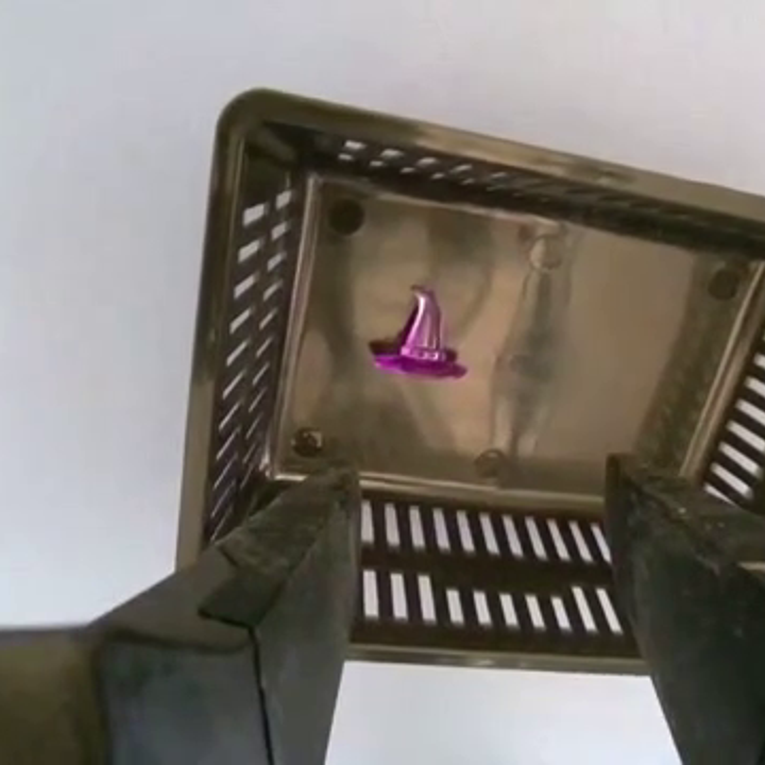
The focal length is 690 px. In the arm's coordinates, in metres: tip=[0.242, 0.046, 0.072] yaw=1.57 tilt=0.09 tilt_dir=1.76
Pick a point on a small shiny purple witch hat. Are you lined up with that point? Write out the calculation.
Small shiny purple witch hat: at (415, 353)
Spot straight below the gripper: (435, 368)
Gap right in the image: about -0.004 m
Gap up in the image: about 0.003 m
Image right, in the arm's axes = (cos(yaw), sin(yaw)) = (cos(1.57), sin(1.57)) = (0.001, 1.000)
Image up, in the arm's axes = (-sin(yaw), cos(yaw)) = (-1.000, 0.001)
Move = gap right * image right + gap up * image up = -0.004 * (0.001, 1.000) + 0.003 * (-1.000, 0.001) = (-0.003, -0.004) m
Goal = tip + move = (0.242, 0.046) + (-0.003, -0.004) = (0.239, 0.042) m
Length of the move = sqrt((-0.003)^2 + (-0.004)^2) = 0.005 m
Lined up (within 0.02 m)? 0.005 < 0.02, so yes
